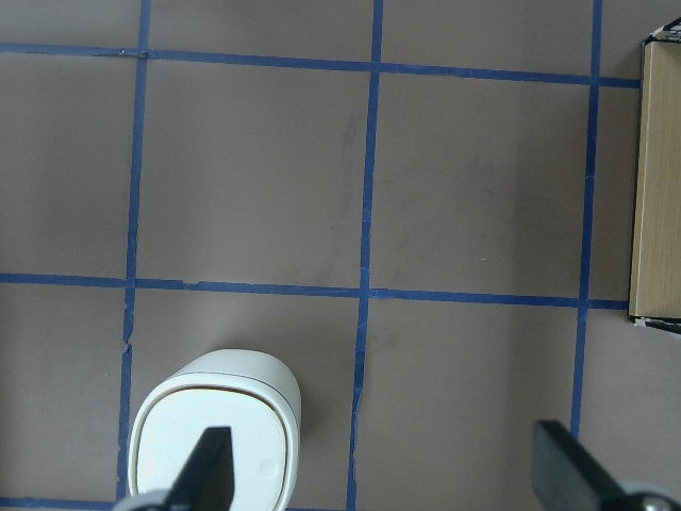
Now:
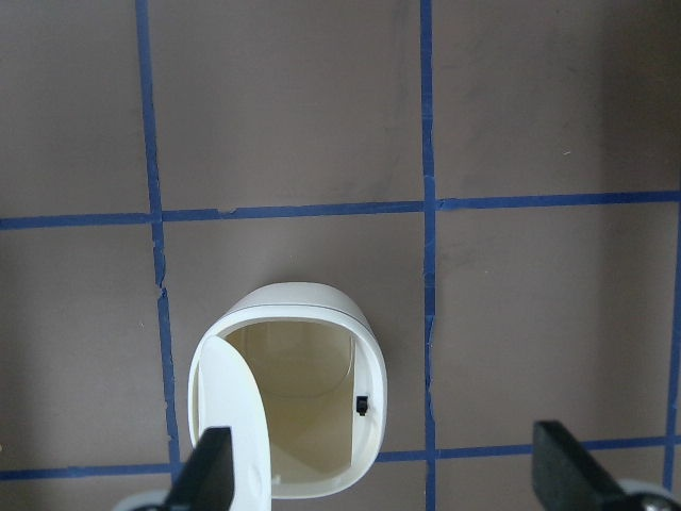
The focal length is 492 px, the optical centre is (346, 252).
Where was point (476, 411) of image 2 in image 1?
[393, 478]
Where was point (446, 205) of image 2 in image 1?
[378, 294]
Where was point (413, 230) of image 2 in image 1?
[348, 313]
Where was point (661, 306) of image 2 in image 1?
[560, 396]
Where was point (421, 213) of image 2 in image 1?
[357, 299]
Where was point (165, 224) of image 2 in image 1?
[137, 289]
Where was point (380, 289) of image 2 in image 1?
[316, 361]
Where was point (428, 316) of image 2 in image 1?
[356, 389]
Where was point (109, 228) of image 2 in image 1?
[88, 289]
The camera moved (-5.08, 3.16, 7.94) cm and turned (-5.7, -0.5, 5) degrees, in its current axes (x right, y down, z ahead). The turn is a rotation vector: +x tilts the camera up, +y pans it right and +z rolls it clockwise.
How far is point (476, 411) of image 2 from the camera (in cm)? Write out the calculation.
In image 1: (393, 478)
Lens distortion: small
Corrected for the turn = (393, 478) rotated by (5.7, 0.5, -5) degrees = (412, 417)
Disparity in x = 412 − 476 = -64 px
Pixels from centre = 412 − 346 = 66 px
Depth = (focal length × move right − pixels from centre × move ahead) ÷ disparity = (492 × (-5.08) − 66 × 7.94) ÷ (-64) = (-2499.36 − 524.04) ÷ (-64) = -3023.4 ÷ (-64) = 47.2 cm
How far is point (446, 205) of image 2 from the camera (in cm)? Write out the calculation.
In image 1: (378, 294)
Lens distortion: small
Corrected for the turn = (378, 294) rotated by (5.7, 0.5, -5) degrees = (384, 242)
Disparity in x = 384 − 446 = -62 px
Pixels from centre = 384 − 346 = 38 px
Depth = (focal length × move right − pixels from centre × move ahead) ÷ disparity = (492 × (-5.08) − 38 × 7.94) ÷ (-62) = (-2499.36 − 301.72) ÷ (-62) = -2801.08 ÷ (-62) = 45.2 cm
